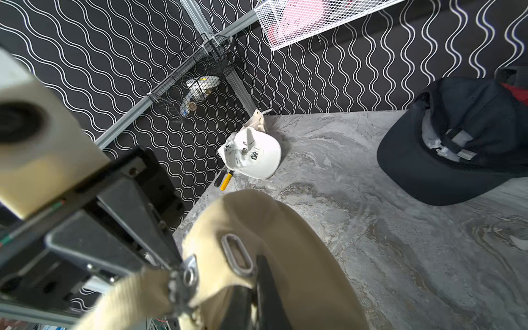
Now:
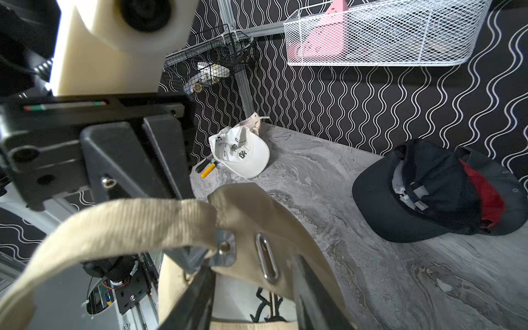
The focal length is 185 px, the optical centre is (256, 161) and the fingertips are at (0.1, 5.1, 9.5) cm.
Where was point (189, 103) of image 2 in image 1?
[145, 153]
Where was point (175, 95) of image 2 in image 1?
[127, 154]
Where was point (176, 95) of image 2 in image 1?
[130, 152]
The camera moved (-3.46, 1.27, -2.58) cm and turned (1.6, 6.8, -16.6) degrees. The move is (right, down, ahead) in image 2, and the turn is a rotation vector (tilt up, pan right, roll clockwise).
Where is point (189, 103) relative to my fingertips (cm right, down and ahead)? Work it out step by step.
Match in image 1: (145, 153)
Lens distortion: small
Without the rotation = (145, 153) rotated by (-1.6, -6.8, 16.6) degrees = (120, 120)
Shift in x = 120 - 189 = -69 px
Pixels from centre = 120 - 256 = -136 px
Depth = (focal length * move right - pixels from centre * move ahead) / shift = (185 * (-3.46) - (-136) * (-2.58)) / (-69) = (-640.1 - 350.88) / (-69) = -990.98 / (-69) = 14.4 cm
Right of the camera: about -5.2 cm
Down from the camera: about -4.2 cm
From the fingertips = (right, down, depth) - fingertips = (-5.2, -4.2, 14.4) - (0.1, 5.1, 9.5) = (-5.3, -9.3, 4.9) cm
Between the fingers? no
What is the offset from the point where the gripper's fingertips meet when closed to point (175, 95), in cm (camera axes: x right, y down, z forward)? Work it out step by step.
Match in image 1: (127, 154)
Lens distortion: small
Without the rotation = (127, 154) rotated by (-1.6, -6.8, 16.6) degrees = (100, 115)
Shift in x = 100 - 175 = -75 px
Pixels from centre = 100 - 256 = -156 px
Depth = (focal length * move right - pixels from centre * move ahead) / shift = (185 * (-3.46) - (-156) * (-2.58)) / (-75) = (-640.1 - 402.48) / (-75) = -1042.58 / (-75) = 13.9 cm
Right of the camera: about -6.1 cm
Down from the camera: about -4.6 cm
From the fingertips = (right, down, depth) - fingertips = (-6.1, -4.6, 13.9) - (0.1, 5.1, 9.5) = (-6.2, -9.7, 4.4) cm
Between the fingers? no
